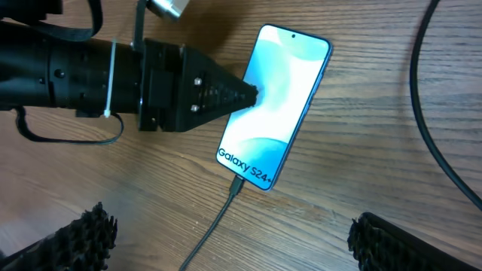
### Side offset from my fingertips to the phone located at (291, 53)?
Right by 4.8 cm

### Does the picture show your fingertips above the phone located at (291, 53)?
No

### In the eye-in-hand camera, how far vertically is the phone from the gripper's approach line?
Up by 4.6 cm

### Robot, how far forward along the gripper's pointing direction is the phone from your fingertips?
16.8 cm

